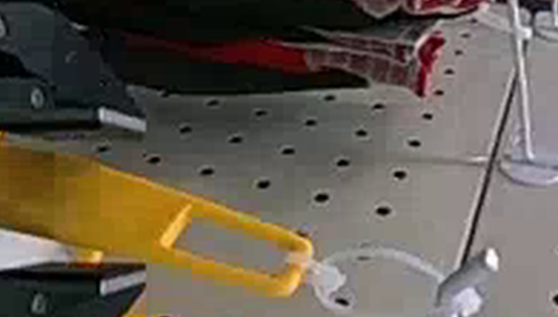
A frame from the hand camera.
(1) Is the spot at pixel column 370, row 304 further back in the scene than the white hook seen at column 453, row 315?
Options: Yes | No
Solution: Yes
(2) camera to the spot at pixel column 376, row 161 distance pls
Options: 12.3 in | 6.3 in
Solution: 12.3 in
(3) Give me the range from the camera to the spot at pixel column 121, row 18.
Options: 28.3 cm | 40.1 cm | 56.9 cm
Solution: 28.3 cm
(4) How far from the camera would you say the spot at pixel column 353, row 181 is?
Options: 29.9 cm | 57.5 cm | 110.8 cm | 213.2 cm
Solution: 29.9 cm
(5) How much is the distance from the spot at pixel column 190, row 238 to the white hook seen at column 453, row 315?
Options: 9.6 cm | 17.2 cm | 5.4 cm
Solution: 17.2 cm
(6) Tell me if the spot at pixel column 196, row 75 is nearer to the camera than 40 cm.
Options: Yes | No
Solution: Yes
